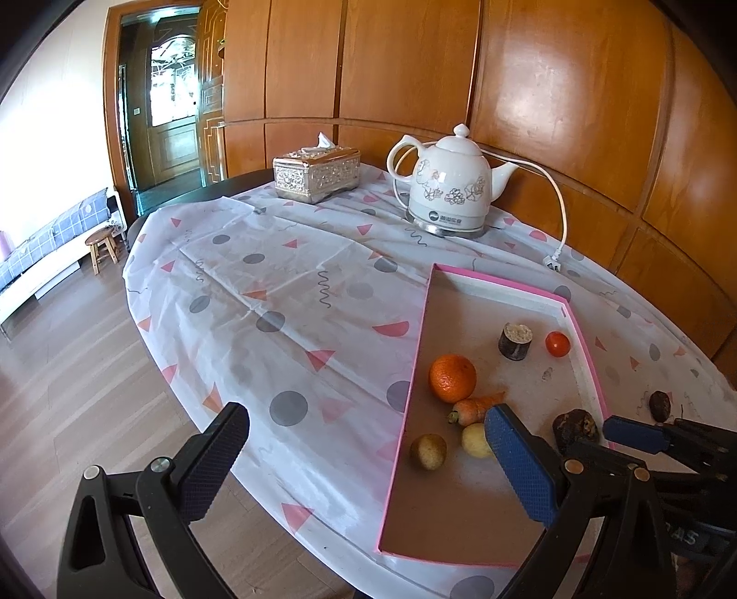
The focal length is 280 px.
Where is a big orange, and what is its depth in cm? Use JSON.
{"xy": [451, 377], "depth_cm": 20.1}
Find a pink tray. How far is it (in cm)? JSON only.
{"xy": [461, 512], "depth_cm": 15.3}
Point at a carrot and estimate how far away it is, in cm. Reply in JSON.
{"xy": [469, 410], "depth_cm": 19.3}
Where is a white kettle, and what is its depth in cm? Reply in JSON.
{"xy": [454, 185], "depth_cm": 40.2}
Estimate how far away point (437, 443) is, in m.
0.17
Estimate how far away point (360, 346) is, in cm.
26.4
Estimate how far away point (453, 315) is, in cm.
30.0
